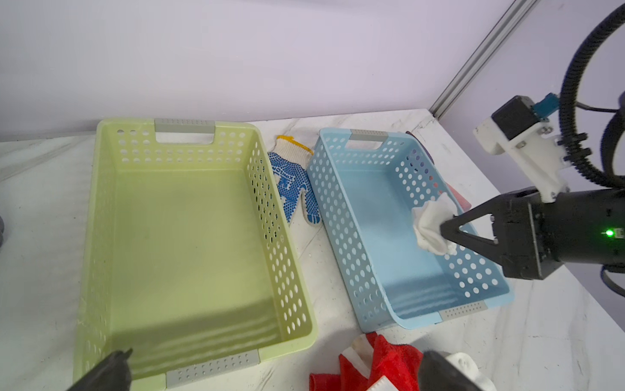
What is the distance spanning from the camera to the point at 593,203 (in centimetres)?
25.1

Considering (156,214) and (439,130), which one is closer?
(156,214)

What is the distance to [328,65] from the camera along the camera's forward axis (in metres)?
0.58

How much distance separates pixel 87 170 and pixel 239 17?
11.93 inches

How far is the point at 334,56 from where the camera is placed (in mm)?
572

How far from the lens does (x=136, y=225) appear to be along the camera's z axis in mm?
352

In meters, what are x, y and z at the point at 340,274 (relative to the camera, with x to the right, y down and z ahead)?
(0.039, 0.110, 0.435)

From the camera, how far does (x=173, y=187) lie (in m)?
0.40

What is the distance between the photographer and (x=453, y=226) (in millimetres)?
334

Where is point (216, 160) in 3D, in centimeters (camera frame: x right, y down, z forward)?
(-15.2, -5.1, 43.9)

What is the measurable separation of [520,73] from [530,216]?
2.014 ft

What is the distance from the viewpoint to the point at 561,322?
0.55 metres

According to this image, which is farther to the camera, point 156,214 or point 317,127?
point 317,127

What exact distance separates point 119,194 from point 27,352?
189 mm

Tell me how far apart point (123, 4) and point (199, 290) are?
0.35 metres

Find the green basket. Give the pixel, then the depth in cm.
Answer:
(104,261), 28.2 cm

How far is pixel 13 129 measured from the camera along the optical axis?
0.37 meters

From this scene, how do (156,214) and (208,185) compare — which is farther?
(208,185)
